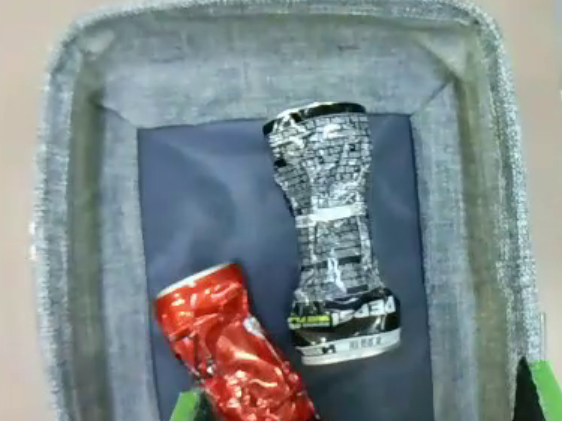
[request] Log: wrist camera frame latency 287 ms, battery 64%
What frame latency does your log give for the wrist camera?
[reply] The log gives a wrist camera frame latency of 287 ms.
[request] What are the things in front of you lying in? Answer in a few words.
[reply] A grey fabric basket
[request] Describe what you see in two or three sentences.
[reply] I'm looking down into a grey fabric basket with a dark blue bottom. Inside are two crumpled drink cans, one red and one black and white with Pepsi lettering. Green-tipped gripper fingers show at the lower edge of the view.
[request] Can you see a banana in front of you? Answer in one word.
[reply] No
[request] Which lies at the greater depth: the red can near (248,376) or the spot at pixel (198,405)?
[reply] the red can near (248,376)
